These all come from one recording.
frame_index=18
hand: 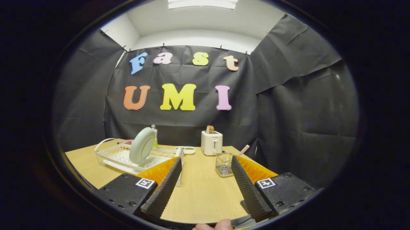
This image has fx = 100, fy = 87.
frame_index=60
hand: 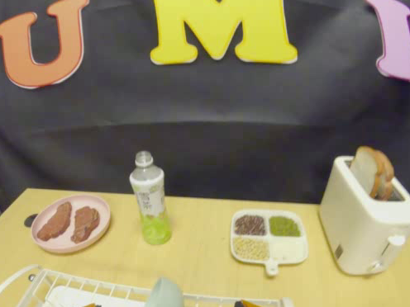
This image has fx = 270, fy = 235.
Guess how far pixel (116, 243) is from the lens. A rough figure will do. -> 52 cm
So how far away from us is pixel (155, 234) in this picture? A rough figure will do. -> 51 cm
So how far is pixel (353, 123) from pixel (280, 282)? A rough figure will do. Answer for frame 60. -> 50 cm
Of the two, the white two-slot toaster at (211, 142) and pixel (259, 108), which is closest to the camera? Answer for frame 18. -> the white two-slot toaster at (211, 142)
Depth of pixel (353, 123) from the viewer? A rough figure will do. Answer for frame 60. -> 64 cm
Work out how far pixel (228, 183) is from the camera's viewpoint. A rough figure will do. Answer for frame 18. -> 31 cm
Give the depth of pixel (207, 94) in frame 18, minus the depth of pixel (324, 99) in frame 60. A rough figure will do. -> 41 cm
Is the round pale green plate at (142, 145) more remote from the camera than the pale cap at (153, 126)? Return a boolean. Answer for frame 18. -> false
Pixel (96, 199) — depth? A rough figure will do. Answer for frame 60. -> 64 cm
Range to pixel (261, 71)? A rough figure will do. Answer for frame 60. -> 61 cm
